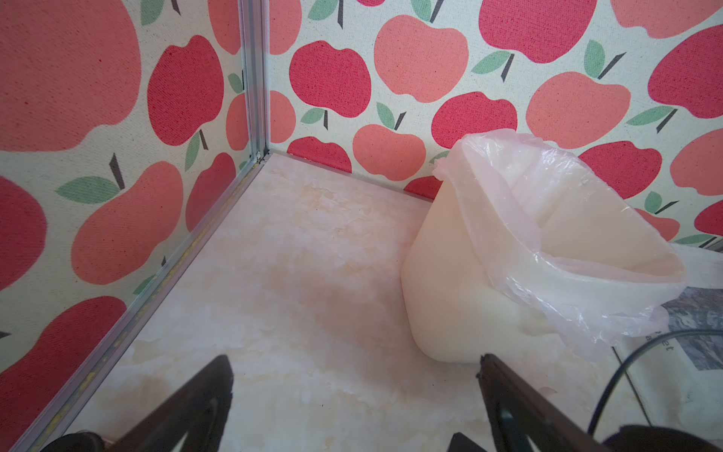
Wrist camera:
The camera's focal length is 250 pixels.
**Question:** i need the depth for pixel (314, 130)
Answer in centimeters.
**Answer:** The depth is 64.1 centimeters.

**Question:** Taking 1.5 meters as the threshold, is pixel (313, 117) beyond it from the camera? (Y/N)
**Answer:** N

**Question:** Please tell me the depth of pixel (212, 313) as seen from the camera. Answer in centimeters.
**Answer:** Around 37.3 centimeters.

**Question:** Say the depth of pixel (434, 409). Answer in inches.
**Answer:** It's about 14.0 inches away.

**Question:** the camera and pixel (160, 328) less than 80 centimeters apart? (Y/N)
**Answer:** Y

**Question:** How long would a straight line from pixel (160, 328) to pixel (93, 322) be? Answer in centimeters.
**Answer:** Somewhere around 8.7 centimeters.

